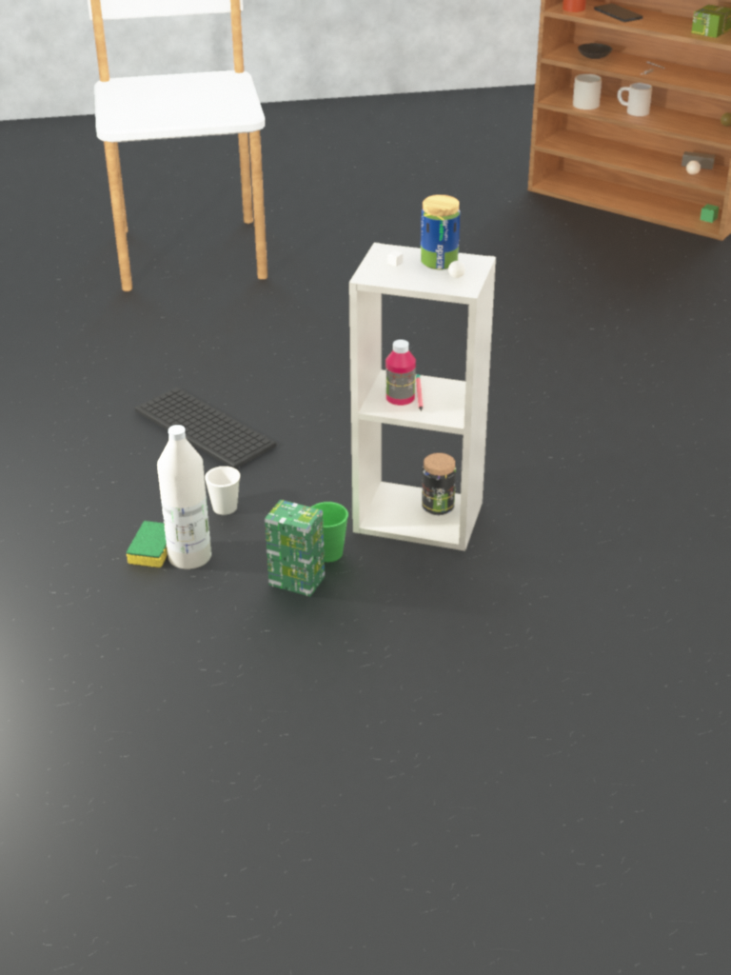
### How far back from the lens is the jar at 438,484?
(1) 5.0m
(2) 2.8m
(2) 2.8m

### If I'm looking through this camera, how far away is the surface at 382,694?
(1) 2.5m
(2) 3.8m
(1) 2.5m

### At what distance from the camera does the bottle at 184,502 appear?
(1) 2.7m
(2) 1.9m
(1) 2.7m

